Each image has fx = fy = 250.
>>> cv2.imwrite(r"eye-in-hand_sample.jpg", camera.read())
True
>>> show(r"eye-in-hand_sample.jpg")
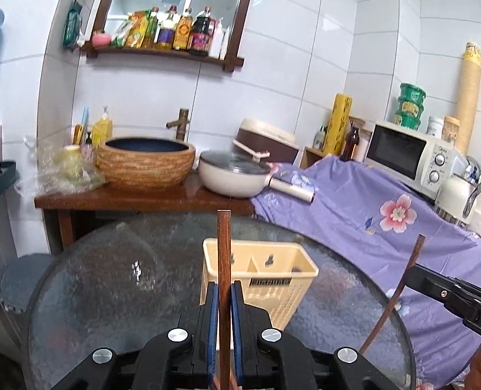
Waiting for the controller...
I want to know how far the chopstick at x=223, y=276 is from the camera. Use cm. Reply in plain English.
The chopstick at x=223, y=276 sits about 11.6 centimetres away.
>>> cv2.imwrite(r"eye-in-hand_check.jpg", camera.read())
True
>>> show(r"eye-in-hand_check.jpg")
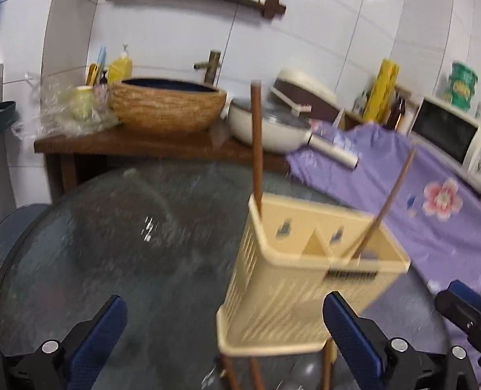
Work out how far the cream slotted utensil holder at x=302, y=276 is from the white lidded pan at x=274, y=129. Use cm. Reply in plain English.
approx 61.6 centimetres
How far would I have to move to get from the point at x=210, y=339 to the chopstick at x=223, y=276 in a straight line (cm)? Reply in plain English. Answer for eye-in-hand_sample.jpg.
Around 4.3 centimetres.
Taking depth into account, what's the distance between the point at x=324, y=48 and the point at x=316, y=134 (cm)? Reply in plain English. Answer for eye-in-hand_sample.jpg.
About 55.8 centimetres apart.
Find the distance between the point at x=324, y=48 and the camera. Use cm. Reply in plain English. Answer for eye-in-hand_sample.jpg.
Around 122.5 centimetres.
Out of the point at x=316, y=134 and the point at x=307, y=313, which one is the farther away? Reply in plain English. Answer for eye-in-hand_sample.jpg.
The more distant is the point at x=316, y=134.
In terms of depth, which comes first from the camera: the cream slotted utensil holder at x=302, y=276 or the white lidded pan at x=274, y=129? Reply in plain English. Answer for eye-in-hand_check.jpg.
The cream slotted utensil holder is nearer the lens.
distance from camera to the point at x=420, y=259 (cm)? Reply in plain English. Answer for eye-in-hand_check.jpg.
The camera is 57.1 centimetres from the point at x=420, y=259.
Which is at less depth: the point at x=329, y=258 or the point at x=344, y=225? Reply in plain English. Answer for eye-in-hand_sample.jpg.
The point at x=329, y=258 is closer.
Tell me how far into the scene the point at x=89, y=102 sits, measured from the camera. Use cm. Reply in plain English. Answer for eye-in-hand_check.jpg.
61.6 centimetres from the camera.
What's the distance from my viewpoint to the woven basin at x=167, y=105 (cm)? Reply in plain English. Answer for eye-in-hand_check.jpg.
It's 61.0 centimetres away.
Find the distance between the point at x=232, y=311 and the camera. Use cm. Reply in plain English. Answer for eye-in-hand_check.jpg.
It's 20.3 centimetres away.
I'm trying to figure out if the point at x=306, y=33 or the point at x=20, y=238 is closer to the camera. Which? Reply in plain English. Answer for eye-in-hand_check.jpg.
I'd say the point at x=20, y=238.
